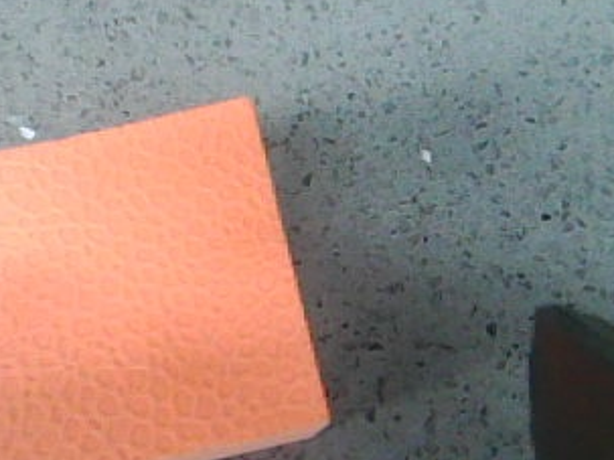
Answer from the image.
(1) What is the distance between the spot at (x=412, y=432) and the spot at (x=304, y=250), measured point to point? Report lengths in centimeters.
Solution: 5 centimeters
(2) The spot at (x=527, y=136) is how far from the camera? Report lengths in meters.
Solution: 0.24 meters
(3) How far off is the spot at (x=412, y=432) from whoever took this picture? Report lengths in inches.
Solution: 9 inches
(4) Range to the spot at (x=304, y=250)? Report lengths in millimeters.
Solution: 233 millimeters
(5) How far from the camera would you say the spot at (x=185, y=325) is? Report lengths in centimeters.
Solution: 17 centimeters
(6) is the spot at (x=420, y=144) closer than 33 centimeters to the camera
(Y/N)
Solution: Y
